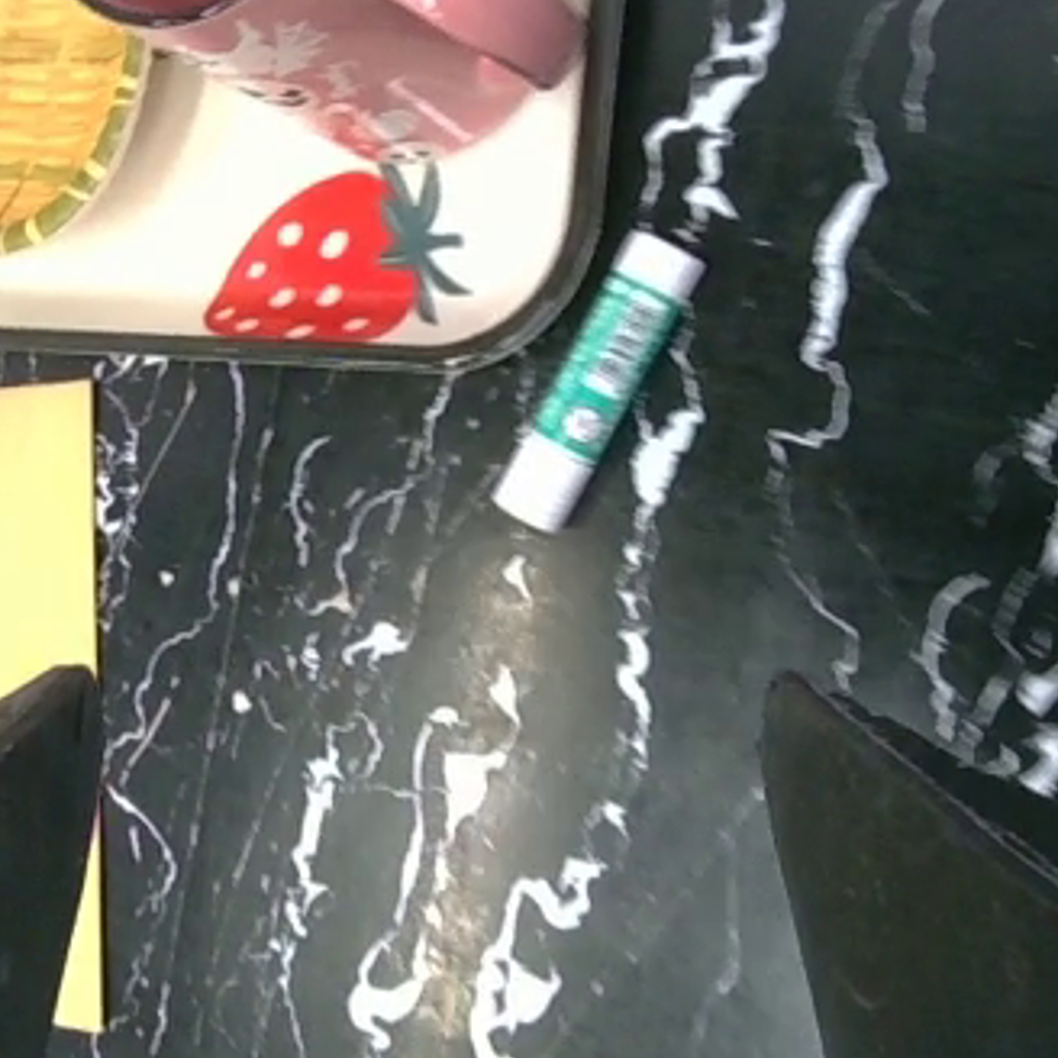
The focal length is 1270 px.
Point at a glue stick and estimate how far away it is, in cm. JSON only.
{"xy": [649, 282], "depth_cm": 32.6}
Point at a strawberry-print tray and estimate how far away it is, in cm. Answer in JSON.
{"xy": [233, 224], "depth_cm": 39.8}
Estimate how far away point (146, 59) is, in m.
0.376
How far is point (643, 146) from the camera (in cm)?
34.6
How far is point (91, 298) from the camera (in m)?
0.417
